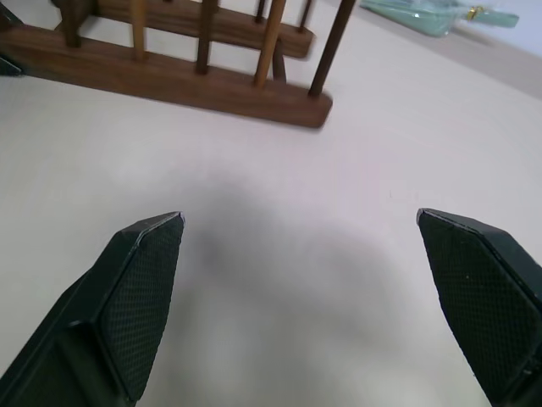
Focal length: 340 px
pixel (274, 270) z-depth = 142 mm.
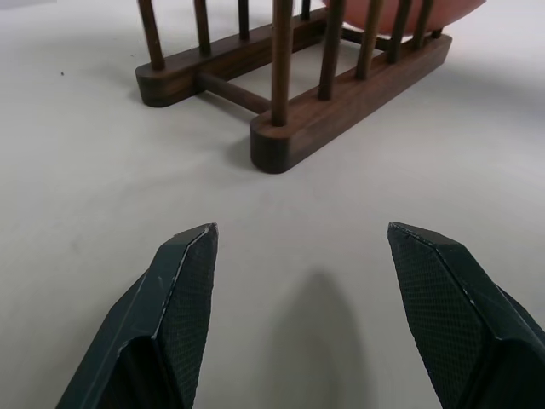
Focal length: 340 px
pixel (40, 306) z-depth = 107 mm.
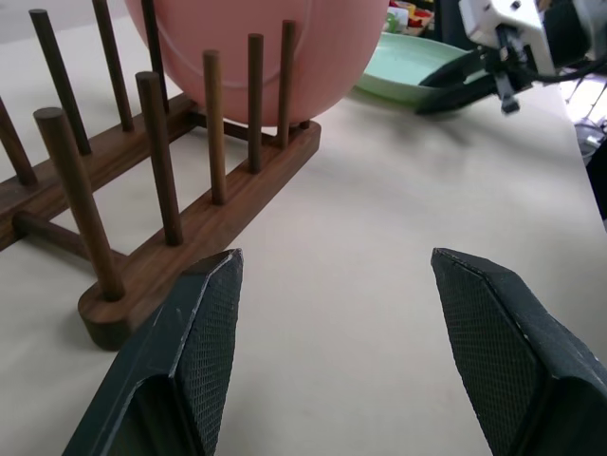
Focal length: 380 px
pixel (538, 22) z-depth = 275 mm.
